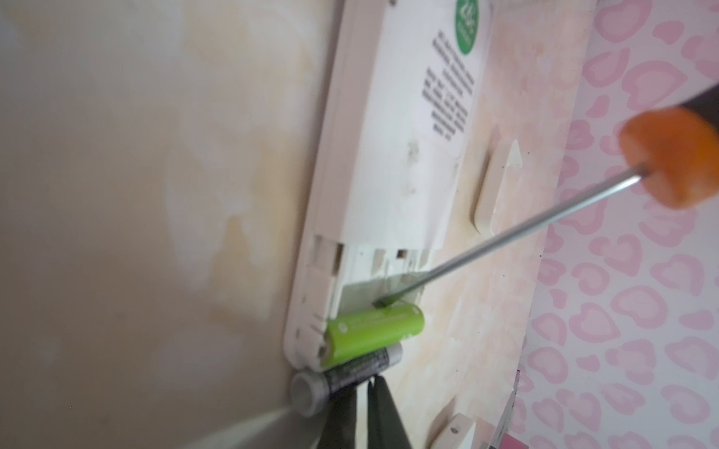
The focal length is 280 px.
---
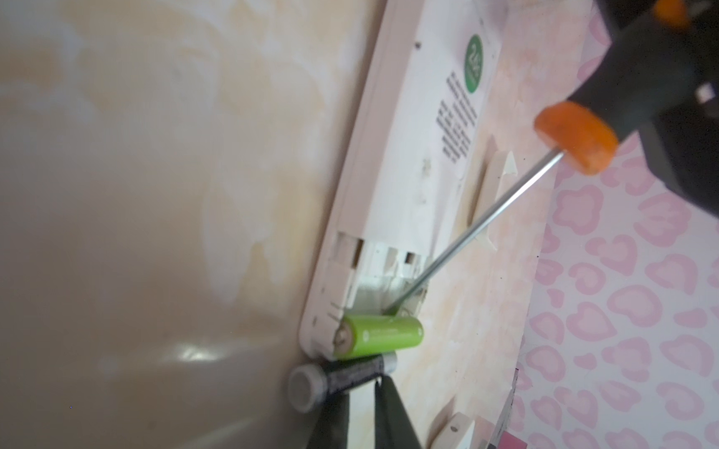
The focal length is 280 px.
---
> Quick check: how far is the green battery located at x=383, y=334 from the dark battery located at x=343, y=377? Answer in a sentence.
I get 0.6 in.
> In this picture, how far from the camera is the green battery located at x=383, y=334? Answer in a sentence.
The green battery located at x=383, y=334 sits about 3.1 in away.
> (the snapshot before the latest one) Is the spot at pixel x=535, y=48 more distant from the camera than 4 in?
Yep.
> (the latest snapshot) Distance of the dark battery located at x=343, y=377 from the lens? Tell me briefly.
Maybe 3.0 in.
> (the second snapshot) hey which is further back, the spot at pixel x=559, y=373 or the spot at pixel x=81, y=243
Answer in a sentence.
The spot at pixel x=559, y=373 is more distant.
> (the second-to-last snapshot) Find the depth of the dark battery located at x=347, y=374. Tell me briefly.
Maybe 3.0 in.
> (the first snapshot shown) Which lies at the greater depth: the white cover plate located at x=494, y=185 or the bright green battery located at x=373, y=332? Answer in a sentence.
The white cover plate is farther.
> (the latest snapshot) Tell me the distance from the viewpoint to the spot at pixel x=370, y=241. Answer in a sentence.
Its depth is about 2.8 in.
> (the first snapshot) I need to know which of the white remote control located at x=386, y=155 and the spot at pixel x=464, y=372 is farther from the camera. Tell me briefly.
Looks like the spot at pixel x=464, y=372.
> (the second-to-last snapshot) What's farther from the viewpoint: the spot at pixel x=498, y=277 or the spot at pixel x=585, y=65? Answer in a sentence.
The spot at pixel x=585, y=65 sits farther back.
